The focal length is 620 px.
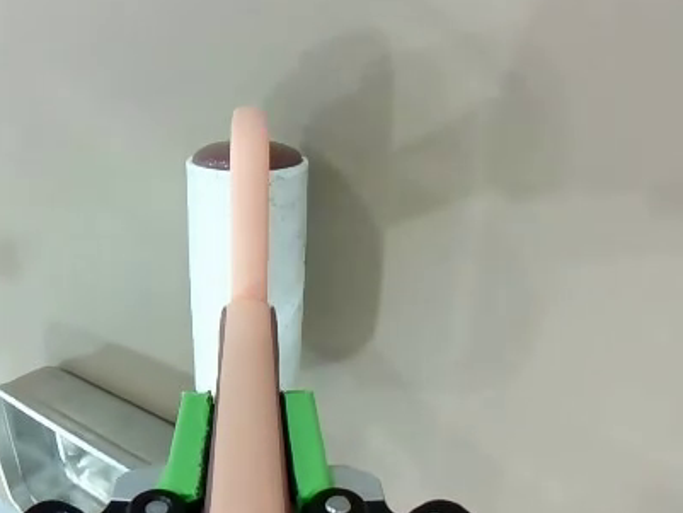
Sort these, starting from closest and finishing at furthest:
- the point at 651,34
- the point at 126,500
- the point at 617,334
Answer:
the point at 126,500
the point at 651,34
the point at 617,334

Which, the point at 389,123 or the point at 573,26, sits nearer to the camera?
the point at 573,26

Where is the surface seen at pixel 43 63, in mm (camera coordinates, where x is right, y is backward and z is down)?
(-168, -313, -112)

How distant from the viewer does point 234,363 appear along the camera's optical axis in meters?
0.15

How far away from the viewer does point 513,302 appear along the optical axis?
0.23m

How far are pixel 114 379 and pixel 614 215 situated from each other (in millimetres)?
304

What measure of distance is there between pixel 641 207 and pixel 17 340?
0.42 m

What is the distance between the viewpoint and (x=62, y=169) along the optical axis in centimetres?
33.1

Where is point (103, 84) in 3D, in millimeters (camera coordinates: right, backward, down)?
(-122, -295, -90)

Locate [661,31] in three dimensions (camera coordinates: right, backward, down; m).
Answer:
(0.106, -0.175, -0.073)

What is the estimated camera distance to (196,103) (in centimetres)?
27.1

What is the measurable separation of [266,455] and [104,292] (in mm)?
257

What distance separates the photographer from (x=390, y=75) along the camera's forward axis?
0.740ft

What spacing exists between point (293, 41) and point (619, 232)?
0.14m

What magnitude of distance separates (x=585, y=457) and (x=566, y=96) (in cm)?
14.1

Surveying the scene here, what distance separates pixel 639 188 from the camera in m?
0.20

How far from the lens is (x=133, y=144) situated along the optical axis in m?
0.30

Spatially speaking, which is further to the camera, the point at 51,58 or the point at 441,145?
the point at 51,58

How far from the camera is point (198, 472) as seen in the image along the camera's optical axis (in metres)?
0.12

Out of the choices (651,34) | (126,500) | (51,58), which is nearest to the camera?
(126,500)

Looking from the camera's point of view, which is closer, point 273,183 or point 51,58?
point 273,183

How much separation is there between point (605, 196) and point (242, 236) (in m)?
0.12

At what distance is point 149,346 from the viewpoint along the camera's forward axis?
0.34 meters
